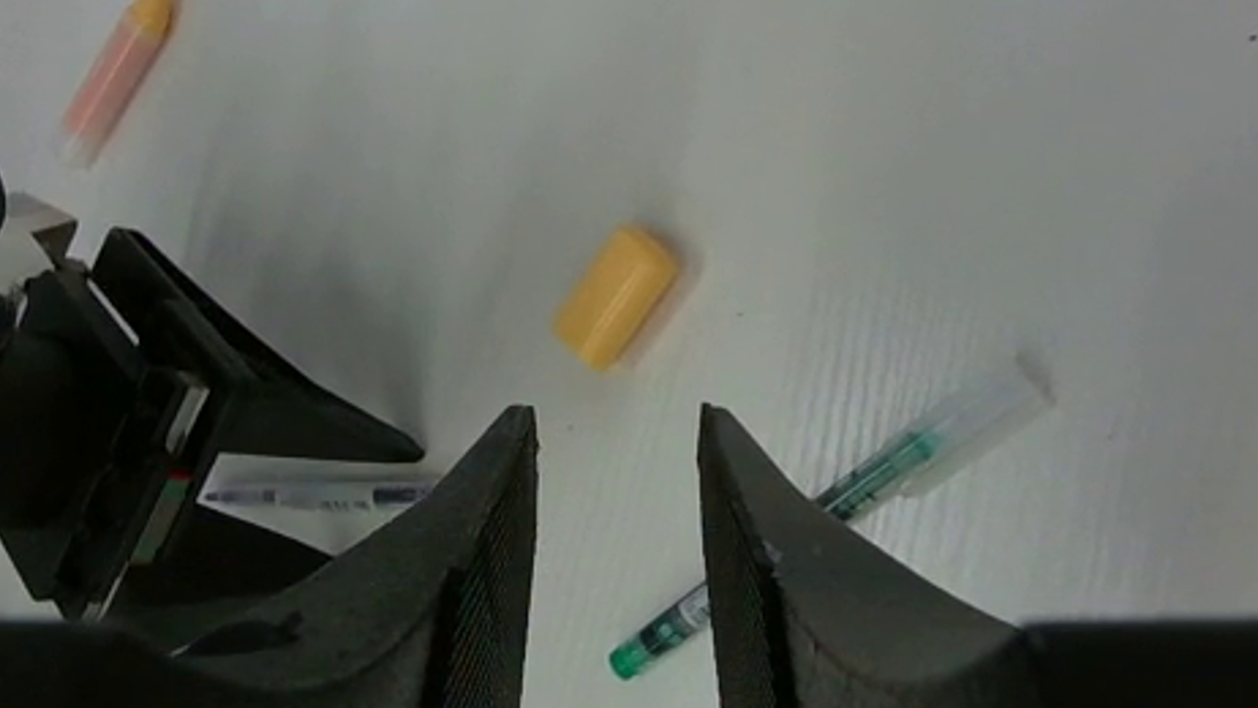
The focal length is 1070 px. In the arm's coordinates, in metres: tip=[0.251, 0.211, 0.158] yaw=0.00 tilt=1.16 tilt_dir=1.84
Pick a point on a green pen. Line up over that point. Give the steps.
Green pen: pixel (992, 407)
Going straight down, the gripper lands at: (913, 468)
Gap right in the image ~ 0.020 m
Gap up in the image ~ 0.015 m
Image right, in the arm's axes = (cos(yaw), sin(yaw)) = (cos(0.00), sin(0.00)) = (1.000, 0.000)
Image up, in the arm's axes = (-sin(yaw), cos(yaw)) = (0.000, 1.000)
Move = gap right * image right + gap up * image up = 0.020 * (1.000, 0.000) + 0.015 * (0.000, 1.000) = (0.020, 0.015) m
New position = tip + move = (0.251, 0.211) + (0.020, 0.015) = (0.271, 0.226) m
Distance to move = sqrt(0.020**2 + 0.015**2) = 0.025 m
Lined up to begin with (within 0.02 m)? 0.025 >= 0.02, so no
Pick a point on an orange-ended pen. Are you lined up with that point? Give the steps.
Orange-ended pen: pixel (132, 50)
Going straight down, the gripper lands at: (913, 468)
Gap right in the image ~ -0.333 m
Gap up in the image ~ 0.192 m
Image right, in the arm's axes = (cos(yaw), sin(yaw)) = (cos(0.00), sin(0.00)) = (1.000, 0.000)
Image up, in the arm's axes = (-sin(yaw), cos(yaw)) = (0.000, 1.000)
Move = gap right * image right + gap up * image up = -0.333 * (1.000, 0.000) + 0.192 * (0.000, 1.000) = (-0.333, 0.192) m
New position = tip + move = (0.251, 0.211) + (-0.333, 0.192) = (-0.082, 0.403) m
Distance to move = sqrt((-0.333)**2 + 0.192**2) = 0.384 m
Lined up (within 0.02 m)? 0.384 >= 0.02, so no
